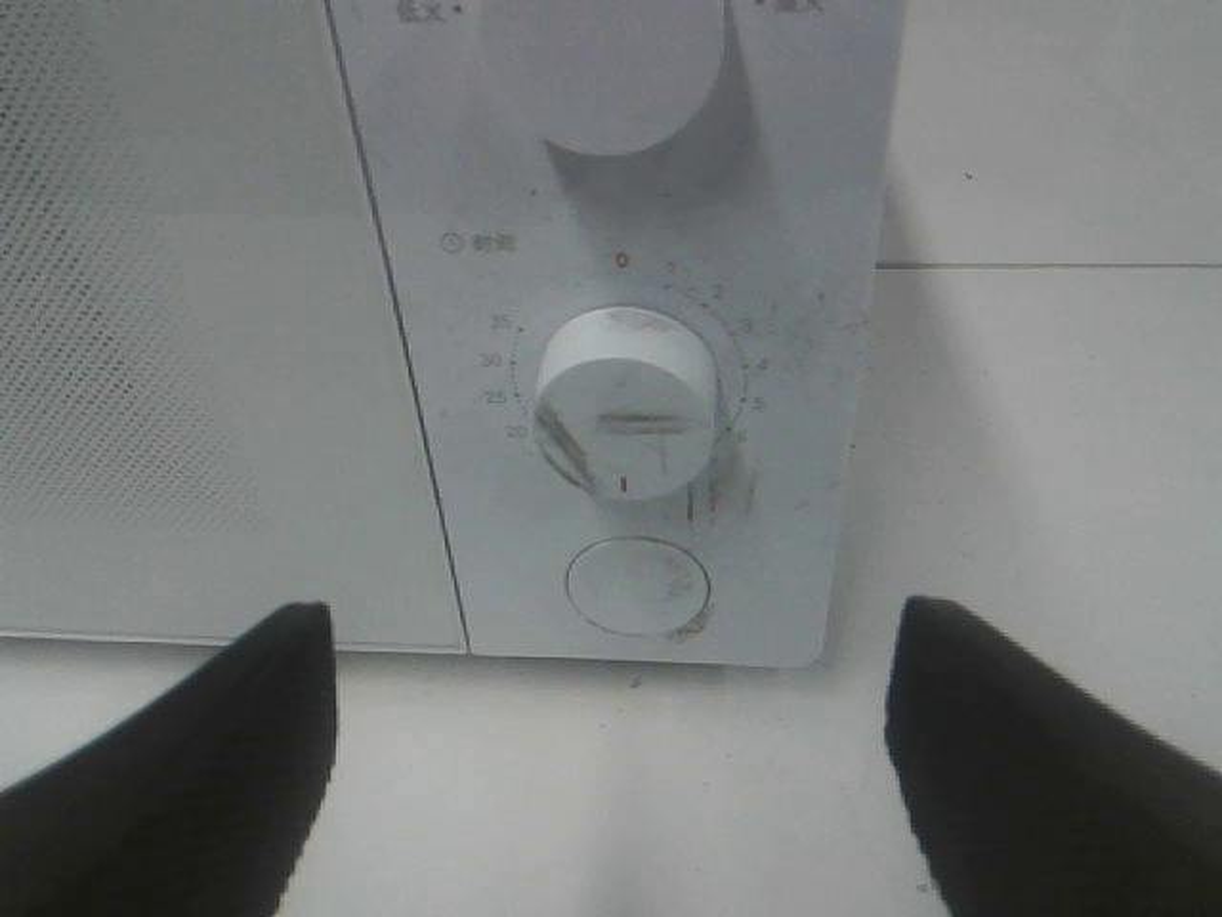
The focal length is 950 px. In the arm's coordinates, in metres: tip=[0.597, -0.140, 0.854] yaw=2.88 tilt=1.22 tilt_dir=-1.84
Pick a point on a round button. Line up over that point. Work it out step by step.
Round button: pixel (638, 583)
Spot straight below the gripper: below the image
Error right in the image ≈ 0.010 m
Error up in the image ≈ 0.080 m
Image right, in the arm's axes = (cos(yaw), sin(yaw)) = (cos(2.88), sin(2.88)) = (-0.966, 0.259)
Image up, in the arm's axes = (-sin(yaw), cos(yaw)) = (-0.259, -0.966)
Move = error right × image right + error up × image up = 0.010 × (-0.966, 0.259) + 0.080 × (-0.259, -0.966) = (-0.030, -0.075) m
Target = tip + move = (0.597, -0.140) + (-0.030, -0.075) = (0.567, -0.215) m
Distance to move = √((-0.030)² + (-0.075)²) = 0.081 m
Lined up to begin with (within 0.02 m)? 0.081 ≥ 0.02, so no
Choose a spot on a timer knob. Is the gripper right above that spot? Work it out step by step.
Timer knob: pixel (627, 407)
Spot straight below the gripper: below the image
Error right in the image ≈ 0.005 m
Error up in the image ≈ 0.068 m
Image right, in the arm's axes = (cos(yaw), sin(yaw)) = (cos(2.88), sin(2.88)) = (-0.966, 0.259)
Image up, in the arm's axes = (-sin(yaw), cos(yaw)) = (-0.259, -0.966)
Move = error right × image right + error up × image up = 0.005 × (-0.966, 0.259) + 0.068 × (-0.259, -0.966) = (-0.022, -0.064) m
Target = tip + move = (0.597, -0.140) + (-0.022, -0.064) = (0.575, -0.204) m
Distance to move = √((-0.022)² + (-0.064)²) = 0.068 m
Lined up (within 0.02 m)? 0.068 ≥ 0.02, so no
